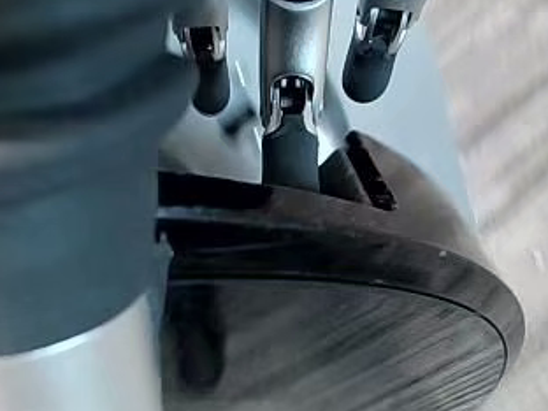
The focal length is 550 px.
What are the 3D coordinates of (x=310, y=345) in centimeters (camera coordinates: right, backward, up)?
(1.0, -14.9, -3.8)

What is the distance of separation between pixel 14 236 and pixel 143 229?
1.6cm

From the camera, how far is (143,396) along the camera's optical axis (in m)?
0.076

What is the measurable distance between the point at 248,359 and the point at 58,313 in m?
0.092

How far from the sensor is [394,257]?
132mm

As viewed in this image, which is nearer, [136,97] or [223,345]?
[136,97]

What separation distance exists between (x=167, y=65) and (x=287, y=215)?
5.7cm

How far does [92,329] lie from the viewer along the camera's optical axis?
64 millimetres

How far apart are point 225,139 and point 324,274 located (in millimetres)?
48

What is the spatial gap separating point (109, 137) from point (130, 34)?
0.034 ft

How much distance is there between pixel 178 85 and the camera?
64 mm

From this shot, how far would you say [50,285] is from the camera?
0.057 m

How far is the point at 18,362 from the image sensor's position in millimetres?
62

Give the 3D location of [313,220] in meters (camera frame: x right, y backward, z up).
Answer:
(0.008, -0.117, -0.003)

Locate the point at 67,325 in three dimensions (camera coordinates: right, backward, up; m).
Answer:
(-0.023, -0.061, -0.014)

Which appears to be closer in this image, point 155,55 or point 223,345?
point 155,55

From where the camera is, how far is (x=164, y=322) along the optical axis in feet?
0.379

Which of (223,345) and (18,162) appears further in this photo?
(223,345)

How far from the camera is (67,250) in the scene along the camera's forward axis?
56mm

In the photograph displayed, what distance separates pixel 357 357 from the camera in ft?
0.543
